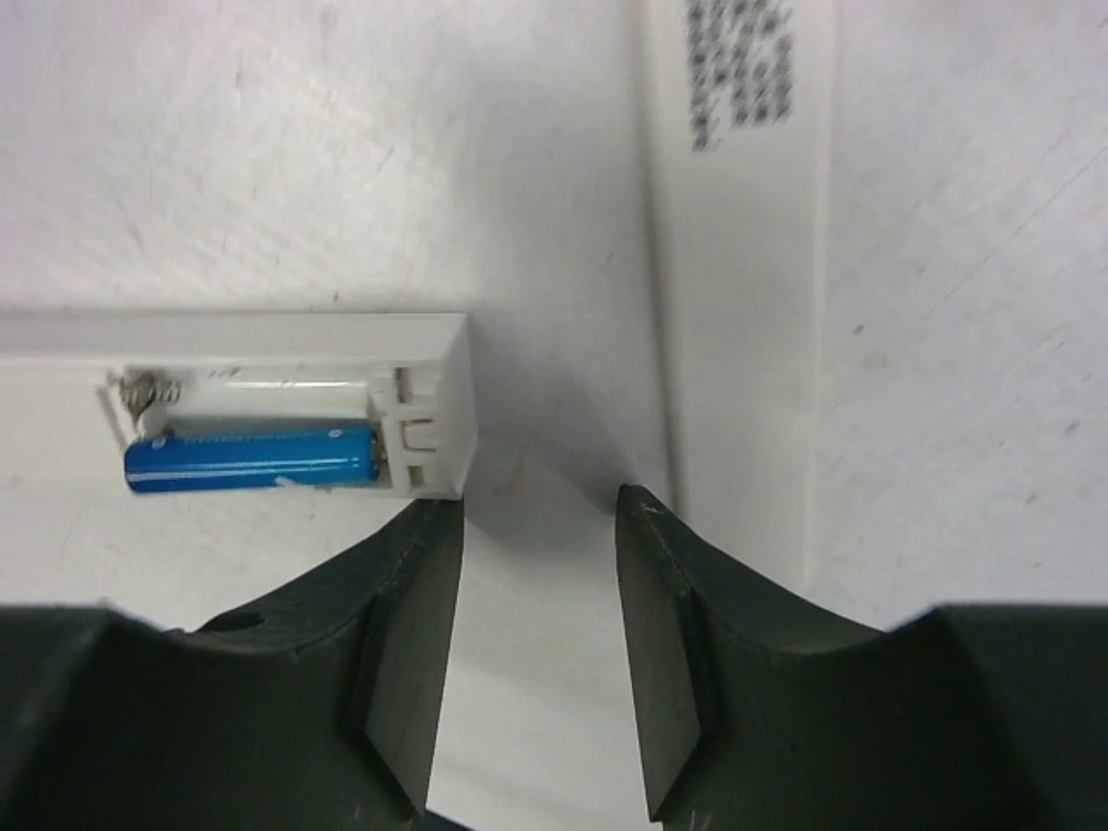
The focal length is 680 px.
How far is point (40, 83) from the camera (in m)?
0.114
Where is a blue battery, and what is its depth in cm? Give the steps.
Location: (298, 457)
Endpoints: (125, 465), (374, 455)
Size in pixels = √((374 − 125)² + (465 − 455)²) = 249 px
Real size ≈ 4.4 cm
Distance = focal length × real size / size in pixels = 680 × 4.4 / 249 = 12.0 cm
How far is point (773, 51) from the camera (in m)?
0.100
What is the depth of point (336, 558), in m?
0.098
